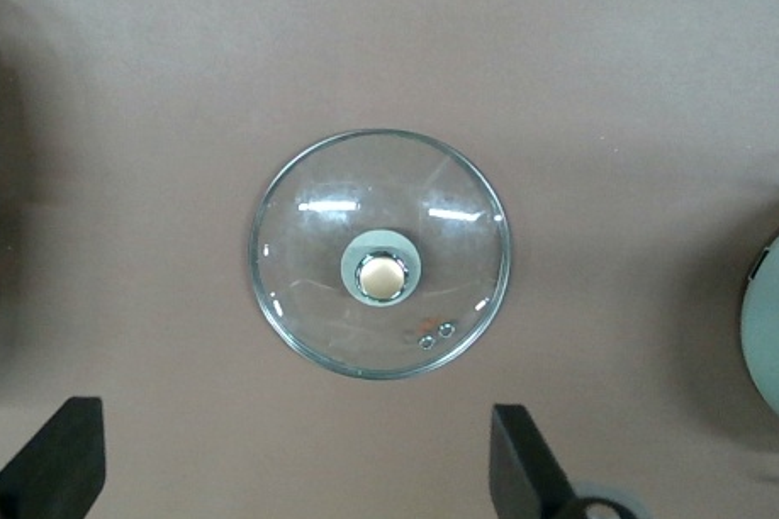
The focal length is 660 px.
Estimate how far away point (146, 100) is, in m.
0.597
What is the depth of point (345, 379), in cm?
64.0
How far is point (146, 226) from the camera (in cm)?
61.9
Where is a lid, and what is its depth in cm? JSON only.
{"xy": [381, 246], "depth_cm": 56.7}
